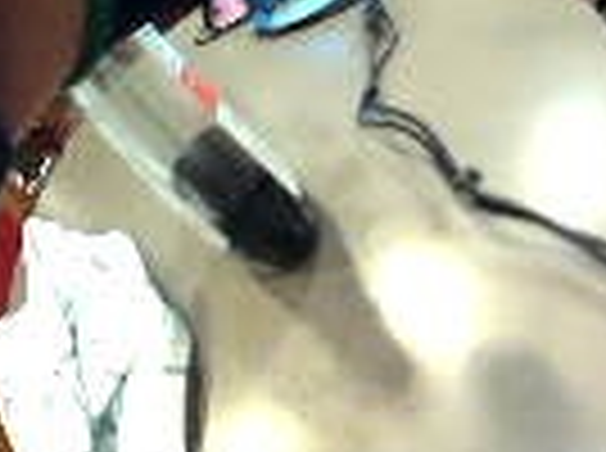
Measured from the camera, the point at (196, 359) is 21 centimetres away.
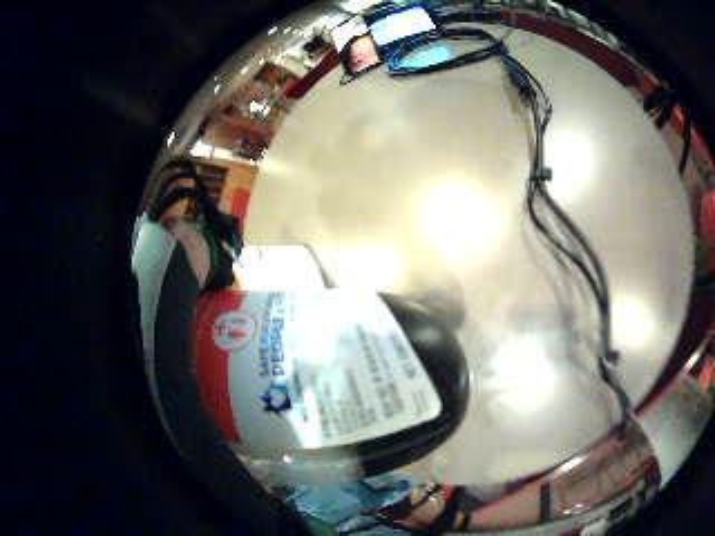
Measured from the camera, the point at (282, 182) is 25 centimetres away.
